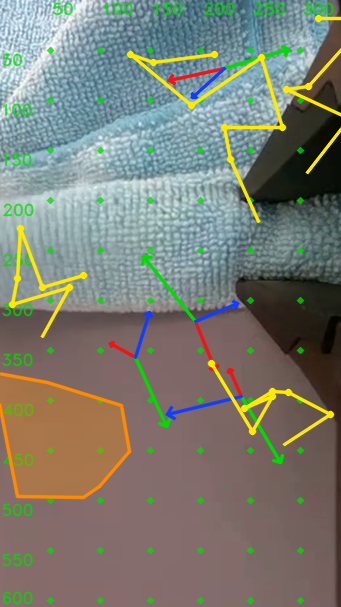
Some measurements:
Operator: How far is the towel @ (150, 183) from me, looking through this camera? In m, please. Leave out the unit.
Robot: 0.110
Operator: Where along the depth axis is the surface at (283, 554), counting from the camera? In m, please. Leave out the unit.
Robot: 0.099
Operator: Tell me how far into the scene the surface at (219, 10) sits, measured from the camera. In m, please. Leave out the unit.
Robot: 0.112
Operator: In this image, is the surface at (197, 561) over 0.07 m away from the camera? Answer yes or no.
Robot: yes
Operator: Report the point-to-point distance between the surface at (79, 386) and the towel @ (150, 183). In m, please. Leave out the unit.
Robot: 0.064
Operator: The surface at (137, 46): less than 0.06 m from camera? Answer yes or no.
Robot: no
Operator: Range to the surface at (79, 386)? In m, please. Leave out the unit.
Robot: 0.124
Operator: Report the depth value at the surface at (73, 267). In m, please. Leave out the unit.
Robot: 0.116
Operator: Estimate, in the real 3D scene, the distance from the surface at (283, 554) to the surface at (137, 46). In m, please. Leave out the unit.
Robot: 0.146
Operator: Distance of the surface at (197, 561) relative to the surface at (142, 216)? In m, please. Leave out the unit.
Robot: 0.091
